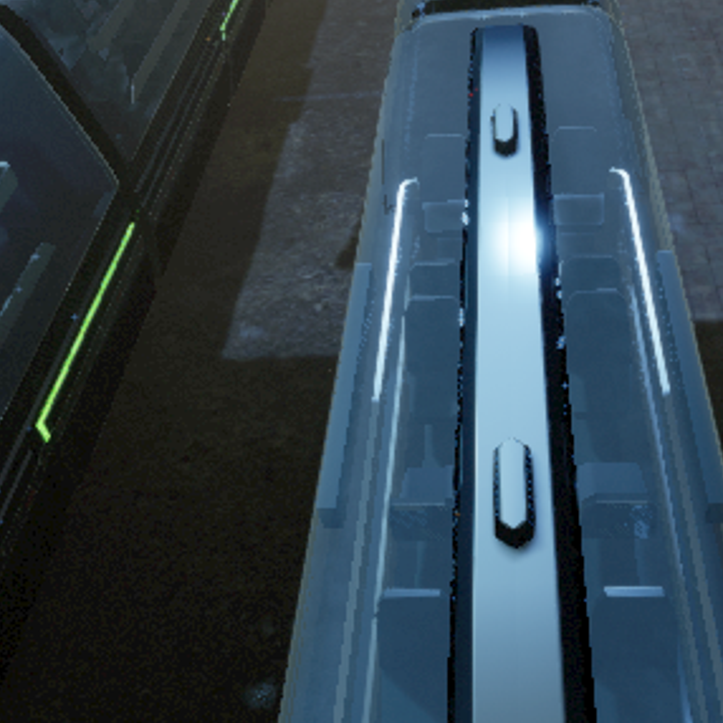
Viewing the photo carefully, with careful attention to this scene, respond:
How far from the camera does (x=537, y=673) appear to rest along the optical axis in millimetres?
3550

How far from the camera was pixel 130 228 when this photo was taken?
11.5 m

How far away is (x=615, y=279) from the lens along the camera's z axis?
620 centimetres

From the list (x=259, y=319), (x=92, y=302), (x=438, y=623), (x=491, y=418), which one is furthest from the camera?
(x=259, y=319)

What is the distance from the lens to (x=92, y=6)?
12420 mm

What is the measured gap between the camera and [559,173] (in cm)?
717

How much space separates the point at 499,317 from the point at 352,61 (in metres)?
14.6

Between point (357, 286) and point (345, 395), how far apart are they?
36.3 inches

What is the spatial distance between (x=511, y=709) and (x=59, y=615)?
8.96 metres

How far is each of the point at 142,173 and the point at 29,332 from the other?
2.86 meters

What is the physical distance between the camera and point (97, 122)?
420 inches

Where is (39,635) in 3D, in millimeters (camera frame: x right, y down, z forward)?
(-3783, 3124, 11149)

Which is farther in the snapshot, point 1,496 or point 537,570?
point 1,496

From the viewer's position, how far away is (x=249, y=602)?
1083 cm

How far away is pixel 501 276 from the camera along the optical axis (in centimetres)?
478

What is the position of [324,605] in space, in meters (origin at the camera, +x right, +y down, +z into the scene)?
(-0.36, 2.79, 10.61)

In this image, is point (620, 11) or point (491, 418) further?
point (620, 11)

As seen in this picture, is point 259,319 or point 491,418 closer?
point 491,418

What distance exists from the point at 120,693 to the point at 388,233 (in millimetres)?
7598

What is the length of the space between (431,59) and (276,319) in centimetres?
644

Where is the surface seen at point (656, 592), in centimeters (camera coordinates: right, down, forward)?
(160, 120, 452)

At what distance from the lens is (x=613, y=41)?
14.7m

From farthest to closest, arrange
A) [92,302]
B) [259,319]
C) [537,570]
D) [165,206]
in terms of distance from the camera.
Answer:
[259,319]
[165,206]
[92,302]
[537,570]
